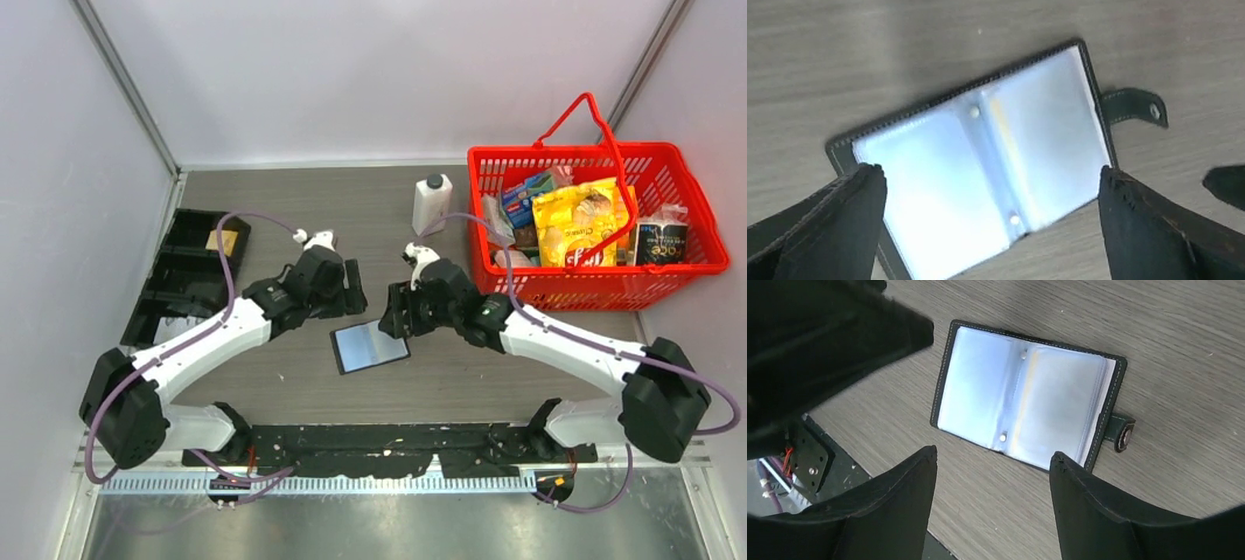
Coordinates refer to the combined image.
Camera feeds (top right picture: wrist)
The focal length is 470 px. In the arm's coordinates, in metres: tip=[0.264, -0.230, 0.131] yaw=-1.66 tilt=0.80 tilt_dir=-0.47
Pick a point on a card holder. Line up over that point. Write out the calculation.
Card holder: at (989, 165)
Going straight down, the gripper lands at: (919, 125)
Gap right in the image ≈ 0.040 m
Gap up in the image ≈ -0.025 m
Image right, in the arm's axes = (cos(yaw), sin(yaw)) = (cos(-1.66), sin(-1.66)) = (-0.089, -0.996)
Image up, in the arm's axes = (-sin(yaw), cos(yaw)) = (0.996, -0.089)
Move = gap right × image right + gap up × image up = 0.040 × (-0.089, -0.996) + (-0.025) × (0.996, -0.089) = (-0.028, -0.038) m
New position = tip + move = (0.264, -0.230) + (-0.028, -0.038) = (0.236, -0.268) m
Distance to move = √((-0.028)² + (-0.038)²) = 0.047 m
Lined up to begin with (within 0.02 m)? 0.047 ≥ 0.02, so no
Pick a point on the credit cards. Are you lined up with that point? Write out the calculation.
Credit cards: at (940, 189)
Going straight down, the gripper lands at: (919, 125)
Gap right in the image ≈ 0.011 m
Gap up in the image ≈ -0.036 m
Image right, in the arm's axes = (cos(yaw), sin(yaw)) = (cos(-1.66), sin(-1.66)) = (-0.089, -0.996)
Image up, in the arm's axes = (-sin(yaw), cos(yaw)) = (0.996, -0.089)
Move = gap right × image right + gap up × image up = 0.011 × (-0.089, -0.996) + (-0.036) × (0.996, -0.089) = (-0.037, -0.008) m
New position = tip + move = (0.264, -0.230) + (-0.037, -0.008) = (0.227, -0.238) m
Distance to move = √((-0.037)² + (-0.008)²) = 0.038 m
Lined up (within 0.02 m)? 0.038 ≥ 0.02, so no
